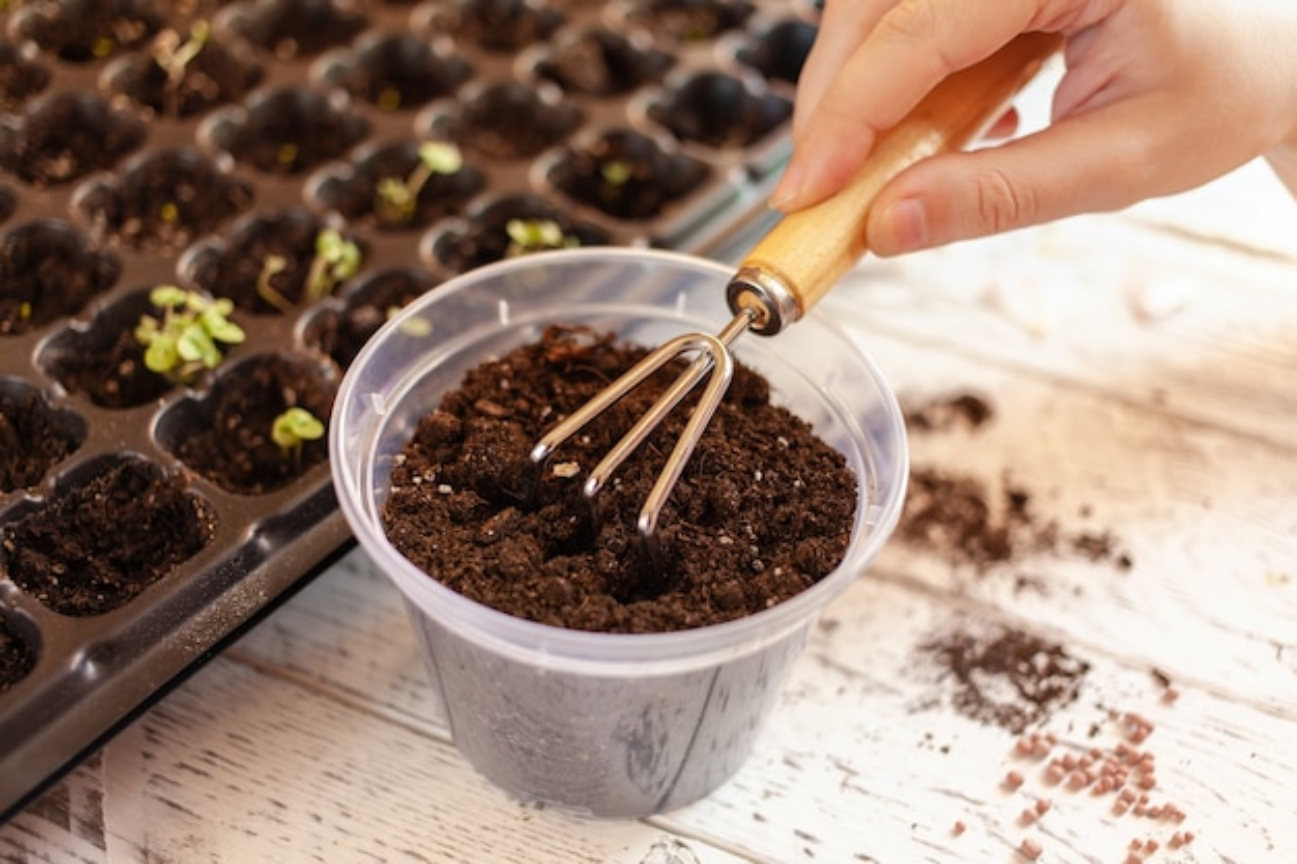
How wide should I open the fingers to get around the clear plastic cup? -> approx. 11.0 centimetres
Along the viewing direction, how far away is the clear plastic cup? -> approx. 34.5 centimetres
